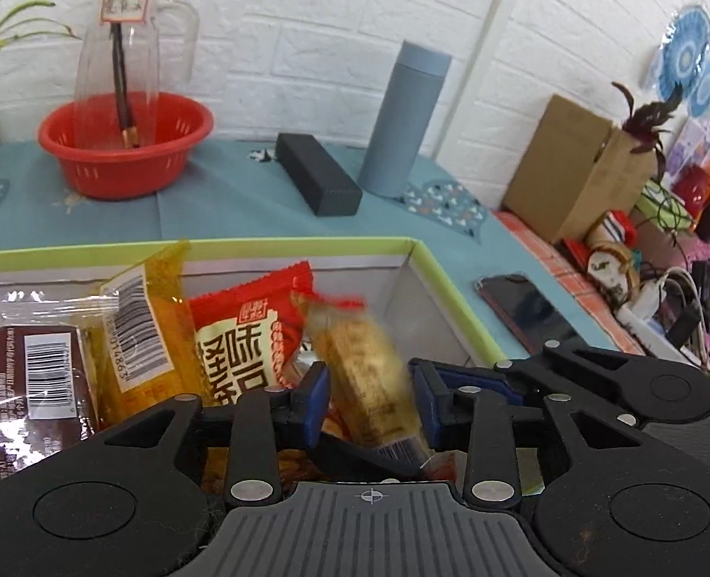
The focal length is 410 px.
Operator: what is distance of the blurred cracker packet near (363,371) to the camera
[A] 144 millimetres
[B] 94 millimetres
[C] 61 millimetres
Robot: [A]
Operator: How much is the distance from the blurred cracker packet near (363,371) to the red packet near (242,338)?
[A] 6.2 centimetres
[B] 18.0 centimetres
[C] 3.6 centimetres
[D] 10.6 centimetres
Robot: [A]
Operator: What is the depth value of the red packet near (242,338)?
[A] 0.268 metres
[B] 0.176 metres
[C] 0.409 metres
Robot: [B]
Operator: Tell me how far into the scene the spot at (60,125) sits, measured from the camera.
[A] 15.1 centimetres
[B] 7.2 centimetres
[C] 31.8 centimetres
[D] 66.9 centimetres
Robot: [C]
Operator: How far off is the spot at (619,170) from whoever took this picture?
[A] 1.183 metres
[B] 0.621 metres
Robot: [B]
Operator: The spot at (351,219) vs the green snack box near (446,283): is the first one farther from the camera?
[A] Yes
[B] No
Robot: [A]
